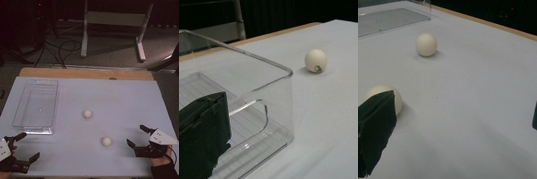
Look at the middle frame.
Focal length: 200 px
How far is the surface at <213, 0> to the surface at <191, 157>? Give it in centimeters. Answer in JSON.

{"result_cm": 158}

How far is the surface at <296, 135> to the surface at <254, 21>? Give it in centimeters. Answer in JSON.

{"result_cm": 159}

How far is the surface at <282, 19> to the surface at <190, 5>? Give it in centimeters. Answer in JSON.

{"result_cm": 69}

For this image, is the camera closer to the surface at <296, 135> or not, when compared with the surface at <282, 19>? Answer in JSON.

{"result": true}

